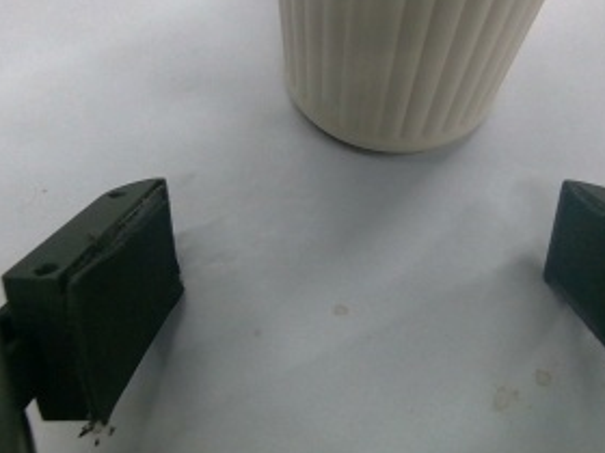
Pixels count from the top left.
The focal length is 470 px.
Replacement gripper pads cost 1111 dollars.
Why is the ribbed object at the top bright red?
It isn't red; it's cream or off-white.

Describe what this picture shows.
Two dark gripper fingers are held open over a white surface with a few faint brownish spots, and the lower part of a cream, vertically ribbed object is visible at the top.

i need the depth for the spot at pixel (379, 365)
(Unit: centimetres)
Approximately 9.7 cm.

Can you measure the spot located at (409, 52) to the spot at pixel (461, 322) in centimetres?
Estimated: 5.7 cm.

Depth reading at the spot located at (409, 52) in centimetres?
Around 8.7 cm.

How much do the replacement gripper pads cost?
The replacement gripper pads cost 1111 dollars.

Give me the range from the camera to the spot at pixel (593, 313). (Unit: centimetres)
Roughly 7.8 cm from the viewpoint.

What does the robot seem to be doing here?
Possibly reaching for a ribbed object

